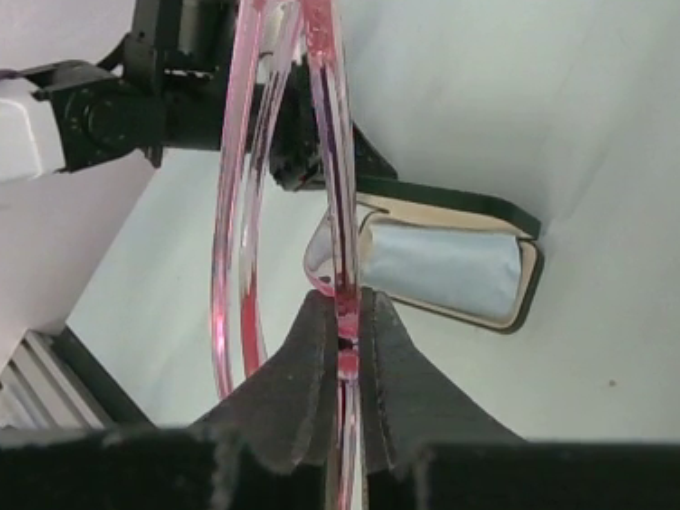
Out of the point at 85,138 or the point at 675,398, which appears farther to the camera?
the point at 85,138

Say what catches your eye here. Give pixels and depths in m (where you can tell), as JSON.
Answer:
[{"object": "sunglasses", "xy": [330, 111]}, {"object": "light blue cloth", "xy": [431, 275], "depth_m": 0.554}, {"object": "black oblong case", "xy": [505, 219], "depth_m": 0.459}]

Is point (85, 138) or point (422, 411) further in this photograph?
point (85, 138)

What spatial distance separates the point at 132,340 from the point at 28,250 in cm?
19.2

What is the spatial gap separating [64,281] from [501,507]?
913 millimetres

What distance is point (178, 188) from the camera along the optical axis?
0.800m

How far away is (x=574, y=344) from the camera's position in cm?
47.6

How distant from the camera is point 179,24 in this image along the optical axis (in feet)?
1.591

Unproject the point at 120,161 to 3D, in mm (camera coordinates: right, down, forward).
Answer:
(-268, -114, 864)

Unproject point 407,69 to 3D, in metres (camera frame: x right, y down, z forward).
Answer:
(0.064, -0.174, 0.655)

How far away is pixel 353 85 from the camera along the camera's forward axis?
69.1cm

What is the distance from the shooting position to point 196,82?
1.675ft

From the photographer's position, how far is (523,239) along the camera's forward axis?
0.511 meters

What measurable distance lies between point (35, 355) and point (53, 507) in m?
0.884

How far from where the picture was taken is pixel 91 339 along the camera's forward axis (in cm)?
79.8

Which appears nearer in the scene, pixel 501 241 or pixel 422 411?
pixel 422 411

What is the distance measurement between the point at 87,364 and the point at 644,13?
0.649 meters

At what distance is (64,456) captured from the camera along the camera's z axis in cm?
3.5
